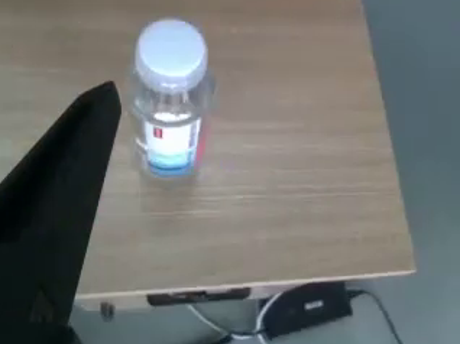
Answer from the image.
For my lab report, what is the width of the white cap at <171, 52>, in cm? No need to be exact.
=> ~4 centimeters
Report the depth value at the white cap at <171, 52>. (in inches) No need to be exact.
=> ~12 inches
